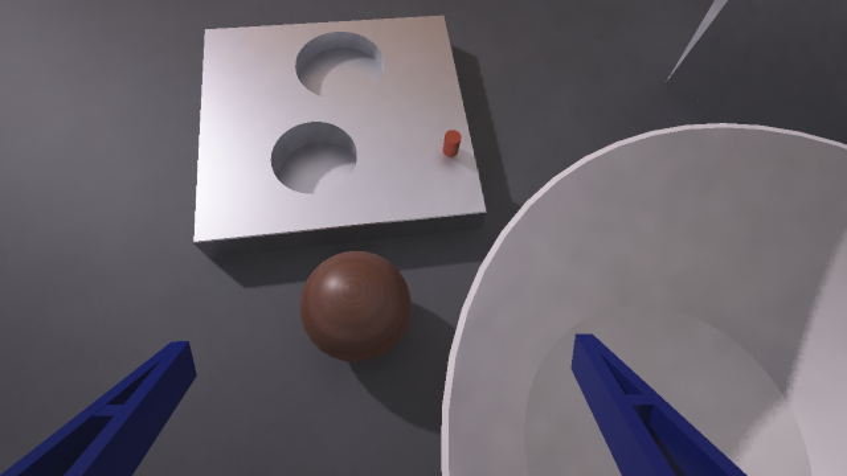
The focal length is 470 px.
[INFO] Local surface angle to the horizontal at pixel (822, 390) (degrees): 53 degrees
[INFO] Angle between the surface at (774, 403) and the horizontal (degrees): 0 degrees
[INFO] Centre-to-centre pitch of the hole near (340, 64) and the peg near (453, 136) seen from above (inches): 2.9 inches
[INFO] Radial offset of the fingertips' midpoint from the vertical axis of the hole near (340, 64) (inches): 6.1 inches
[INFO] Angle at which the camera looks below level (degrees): 66 degrees
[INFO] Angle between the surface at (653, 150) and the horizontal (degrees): 83 degrees
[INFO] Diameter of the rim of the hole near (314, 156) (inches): 1.5 inches
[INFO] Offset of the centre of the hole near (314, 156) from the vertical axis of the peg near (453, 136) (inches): 2.5 inches
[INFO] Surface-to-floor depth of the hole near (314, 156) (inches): 0.6 inches
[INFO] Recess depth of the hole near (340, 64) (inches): 0.4 inches
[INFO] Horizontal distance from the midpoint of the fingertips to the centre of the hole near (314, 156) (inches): 4.1 inches
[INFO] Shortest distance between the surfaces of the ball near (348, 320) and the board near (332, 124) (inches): 0.6 inches
